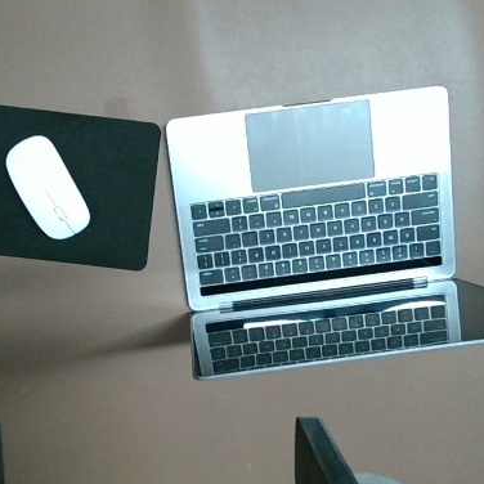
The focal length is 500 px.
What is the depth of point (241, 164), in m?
0.537
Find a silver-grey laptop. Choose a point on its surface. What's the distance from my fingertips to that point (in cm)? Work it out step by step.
Where the fingertips would meet: pixel (151, 431), depth ≈ 16.4 cm
Silver-grey laptop: pixel (321, 201), depth ≈ 54.4 cm
Ahead = object depth - fingertip depth = 54.4 - 16.4 = 38.0 cm
Right of the fingertips ≈ 16.1 cm
Down from the fingertips ≈ -10.7 cm
Straight-line distance = sqrt(ahead^2 + right^2 + down^2) = sqrt(38.0^2 + 16.1^2 + (-10.7)^2) = 42.6 cm
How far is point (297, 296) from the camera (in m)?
0.560
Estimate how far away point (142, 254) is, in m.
0.555
